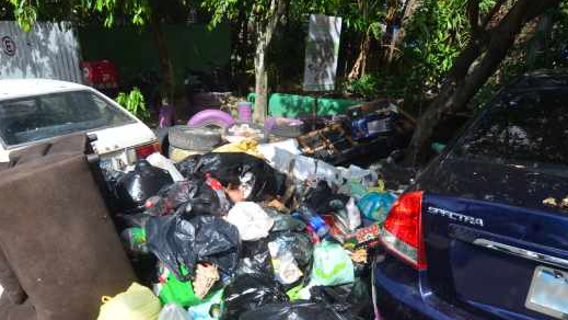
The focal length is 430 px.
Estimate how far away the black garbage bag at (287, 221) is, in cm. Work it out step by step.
Opposite edges: (263, 208), (305, 230)
Physical size ≈ 36.6 cm
Size in pixels = √((305 - 263)² + (230 - 208)²) = 47 px
Distance = focal length × physical size / size in pixels = 430 × 36.6 / 47 = 334.9 cm
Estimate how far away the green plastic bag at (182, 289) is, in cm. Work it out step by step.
Opposite edges: (159, 299), (201, 299)
Physical size ≈ 28.2 cm
Size in pixels = 201 - 159 = 42 px
Distance = focal length × physical size / size in pixels = 430 × 28.2 / 42 = 288.7 cm
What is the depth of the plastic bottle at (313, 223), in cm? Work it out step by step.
Opposite edges: (301, 205), (327, 236)
Physical size ≈ 33.5 cm
Size in pixels = √((327 - 301)² + (236 - 205)²) = 40 px
Distance = focal length × physical size / size in pixels = 430 × 33.5 / 40 = 360.1 cm
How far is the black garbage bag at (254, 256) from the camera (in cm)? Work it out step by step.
Opposite edges: (264, 238), (264, 276)
Physical size ≈ 26.3 cm
Size in pixels = 276 - 238 = 38 px
Distance = focal length × physical size / size in pixels = 430 × 26.3 / 38 = 297.6 cm
